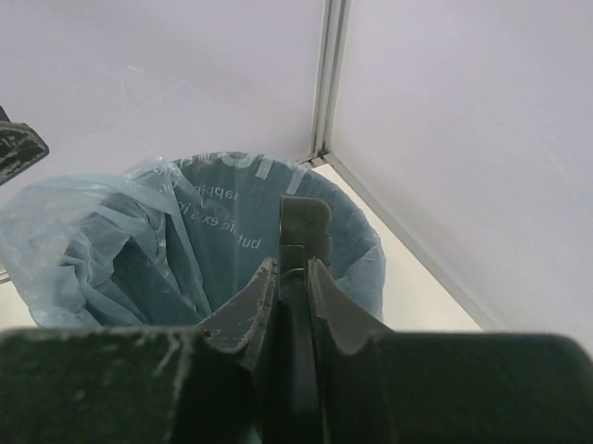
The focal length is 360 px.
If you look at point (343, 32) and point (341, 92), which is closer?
point (343, 32)

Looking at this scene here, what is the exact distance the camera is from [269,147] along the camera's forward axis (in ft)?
2.432

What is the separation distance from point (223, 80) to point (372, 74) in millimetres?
243

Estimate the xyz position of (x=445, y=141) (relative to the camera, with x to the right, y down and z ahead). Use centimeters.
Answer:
(20.9, -11.9, 51.0)

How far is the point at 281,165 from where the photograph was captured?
340mm

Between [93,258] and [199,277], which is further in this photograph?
[199,277]

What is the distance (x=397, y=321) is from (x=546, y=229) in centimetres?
22.8

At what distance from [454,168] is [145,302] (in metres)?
0.435

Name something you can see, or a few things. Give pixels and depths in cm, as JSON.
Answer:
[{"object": "blue bag", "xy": [213, 232], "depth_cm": 36.9}]

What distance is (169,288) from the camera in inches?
13.01

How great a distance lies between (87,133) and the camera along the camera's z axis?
52.6 cm

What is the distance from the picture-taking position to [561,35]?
0.341 m

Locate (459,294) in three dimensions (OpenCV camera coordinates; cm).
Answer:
(25.8, 11.2, 57.4)

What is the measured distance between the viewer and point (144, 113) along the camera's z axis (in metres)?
0.550

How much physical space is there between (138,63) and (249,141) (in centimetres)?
25.0

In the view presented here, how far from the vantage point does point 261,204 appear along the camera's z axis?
360 mm

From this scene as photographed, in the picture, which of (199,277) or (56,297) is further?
(199,277)

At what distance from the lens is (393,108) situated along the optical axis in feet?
1.887
